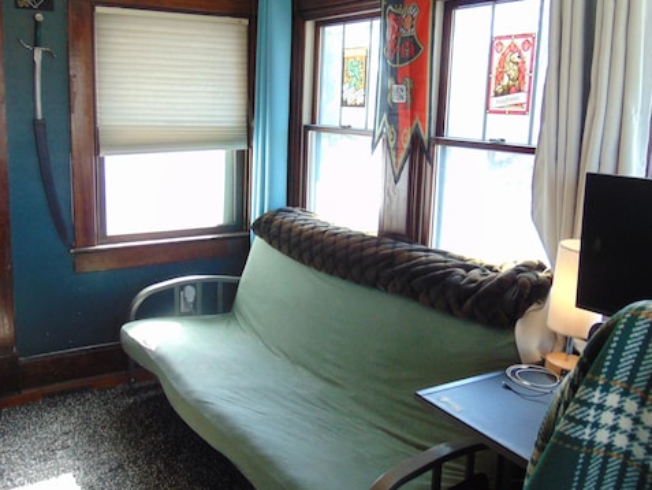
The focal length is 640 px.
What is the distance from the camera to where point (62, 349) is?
134 inches

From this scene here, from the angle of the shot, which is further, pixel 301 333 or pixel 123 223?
pixel 123 223

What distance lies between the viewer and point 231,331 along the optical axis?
10.4 feet

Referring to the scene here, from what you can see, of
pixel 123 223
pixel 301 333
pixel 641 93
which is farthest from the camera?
pixel 123 223

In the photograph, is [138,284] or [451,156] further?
[138,284]

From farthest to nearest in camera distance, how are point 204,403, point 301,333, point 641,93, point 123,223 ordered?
point 123,223 > point 301,333 > point 204,403 > point 641,93

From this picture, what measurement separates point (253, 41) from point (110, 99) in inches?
34.3

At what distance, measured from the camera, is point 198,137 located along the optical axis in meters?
3.58

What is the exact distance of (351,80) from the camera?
3.29 m

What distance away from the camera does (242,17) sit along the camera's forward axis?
140 inches

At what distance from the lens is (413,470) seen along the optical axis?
1.70m

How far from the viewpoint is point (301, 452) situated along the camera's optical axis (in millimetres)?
2091

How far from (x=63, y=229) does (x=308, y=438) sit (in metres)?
1.85

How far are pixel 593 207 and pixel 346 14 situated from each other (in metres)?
1.92

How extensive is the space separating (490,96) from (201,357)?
1.63 meters

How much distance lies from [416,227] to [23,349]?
2.11 meters

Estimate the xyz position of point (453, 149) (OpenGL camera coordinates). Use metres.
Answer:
(0.55, 0.41, -2.79)

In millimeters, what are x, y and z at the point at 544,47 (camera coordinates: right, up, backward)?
(795, 720, -2358)

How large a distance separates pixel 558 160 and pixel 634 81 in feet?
1.08

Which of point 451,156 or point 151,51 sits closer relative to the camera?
point 451,156

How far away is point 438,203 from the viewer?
9.45ft

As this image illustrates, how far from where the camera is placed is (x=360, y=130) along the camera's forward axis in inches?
127

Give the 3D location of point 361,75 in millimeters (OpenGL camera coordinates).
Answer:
(178, 851, -3227)
